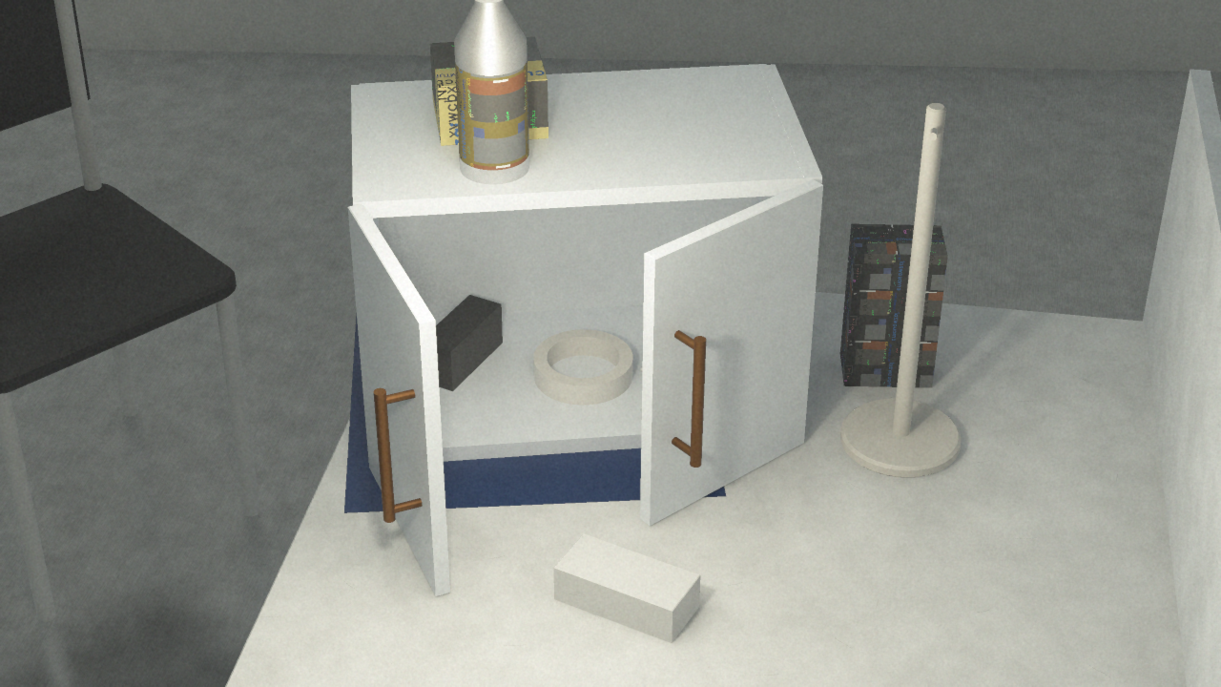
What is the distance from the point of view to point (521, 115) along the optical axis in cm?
177.3

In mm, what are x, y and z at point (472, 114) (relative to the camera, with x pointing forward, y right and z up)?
(1761, -125, 207)

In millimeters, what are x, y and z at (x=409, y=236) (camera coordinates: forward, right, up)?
(2068, -213, 114)

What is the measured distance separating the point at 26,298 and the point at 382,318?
1.38 m

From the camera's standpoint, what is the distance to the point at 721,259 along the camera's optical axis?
68.89 inches

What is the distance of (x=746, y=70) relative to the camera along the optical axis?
78.55 inches

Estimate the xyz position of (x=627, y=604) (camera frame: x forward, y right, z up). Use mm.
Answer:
(1730, 15, -232)

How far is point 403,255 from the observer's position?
208.0 centimetres

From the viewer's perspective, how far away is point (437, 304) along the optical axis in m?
2.12

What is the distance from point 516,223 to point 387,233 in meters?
0.14

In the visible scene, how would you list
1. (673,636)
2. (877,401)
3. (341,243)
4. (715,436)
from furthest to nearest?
1. (341,243)
2. (877,401)
3. (715,436)
4. (673,636)

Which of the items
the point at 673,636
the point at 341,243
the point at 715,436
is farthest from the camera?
the point at 341,243

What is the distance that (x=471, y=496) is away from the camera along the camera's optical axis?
6.227 ft

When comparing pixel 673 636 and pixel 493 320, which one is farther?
pixel 493 320

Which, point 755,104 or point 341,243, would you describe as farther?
point 341,243

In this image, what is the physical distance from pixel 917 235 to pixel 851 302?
7.15 inches

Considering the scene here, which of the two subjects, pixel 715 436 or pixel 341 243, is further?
pixel 341 243

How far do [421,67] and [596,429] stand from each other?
9.170 feet

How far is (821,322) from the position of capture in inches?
84.88

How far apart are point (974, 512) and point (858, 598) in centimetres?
17.7

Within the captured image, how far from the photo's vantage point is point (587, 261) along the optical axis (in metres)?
2.11

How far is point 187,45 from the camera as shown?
15.352 feet

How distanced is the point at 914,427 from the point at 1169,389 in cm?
25.4
